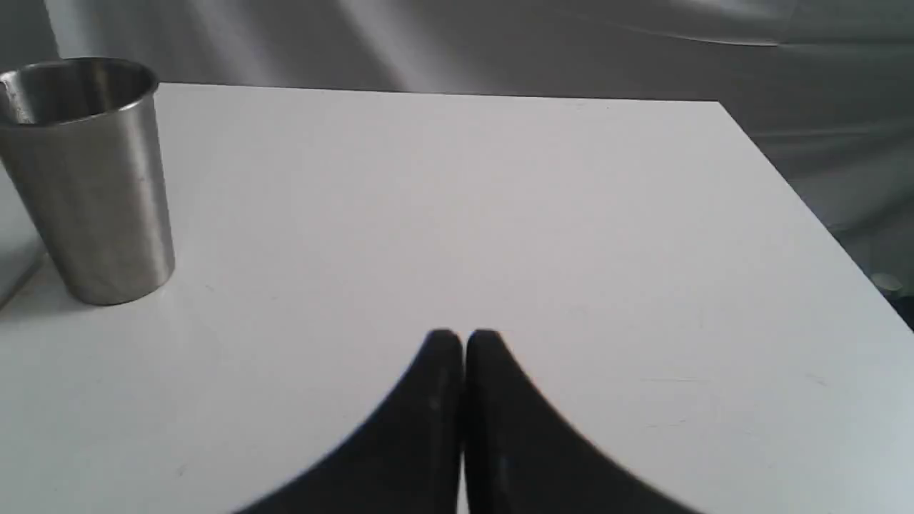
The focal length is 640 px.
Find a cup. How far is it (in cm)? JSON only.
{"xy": [89, 178], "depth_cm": 31.3}
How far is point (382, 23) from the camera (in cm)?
76.6
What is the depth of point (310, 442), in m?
0.30
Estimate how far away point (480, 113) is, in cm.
64.8
